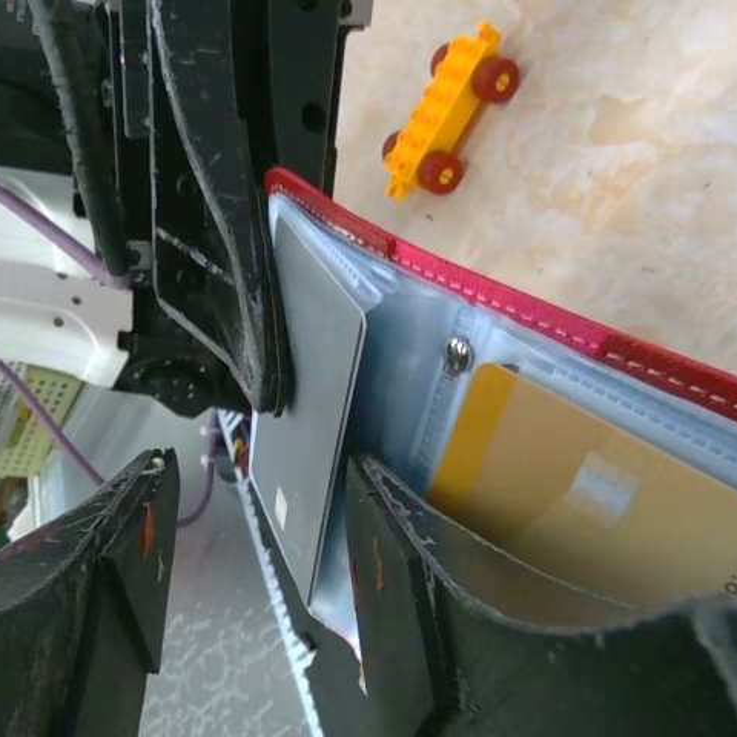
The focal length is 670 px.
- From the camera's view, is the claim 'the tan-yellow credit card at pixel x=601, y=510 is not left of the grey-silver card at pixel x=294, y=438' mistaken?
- No
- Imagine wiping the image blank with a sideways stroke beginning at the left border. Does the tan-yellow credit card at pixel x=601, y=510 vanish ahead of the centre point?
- No
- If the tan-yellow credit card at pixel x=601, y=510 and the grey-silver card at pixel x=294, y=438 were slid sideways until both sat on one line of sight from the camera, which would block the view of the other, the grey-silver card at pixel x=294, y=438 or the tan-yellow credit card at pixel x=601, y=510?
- The tan-yellow credit card
